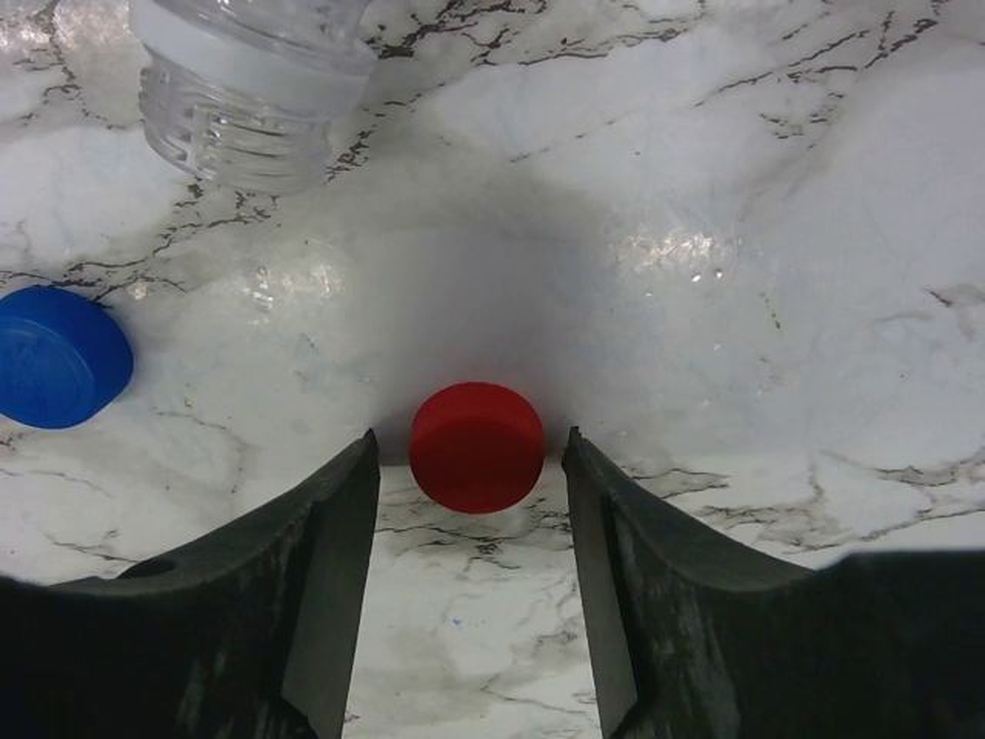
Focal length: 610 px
> Treating the image as a 2D array with row 0 at the bottom, is the red cap located at x=476, y=445 in a higher-numbered row than the uncapped bottle located at x=254, y=93?
No
> If the red cap located at x=476, y=445 and the uncapped bottle located at x=254, y=93 were swept leftward together in the camera's view, which of the uncapped bottle located at x=254, y=93 or the red cap located at x=476, y=445 would be at the back, liable to be bumped from behind?
The red cap
> Slicing the image top to bottom at a point between the red cap located at x=476, y=445 and the uncapped bottle located at x=254, y=93, would the uncapped bottle located at x=254, y=93 be in the left or right half?
Left
> In a NumPy image array indexed as img[row, col] with row 0 at the top, is the row index of the uncapped bottle located at x=254, y=93 larger than that of the red cap located at x=476, y=445?
No
> With depth measured from the camera, does `depth(the uncapped bottle located at x=254, y=93) > depth(the red cap located at x=476, y=445)` hold?
No
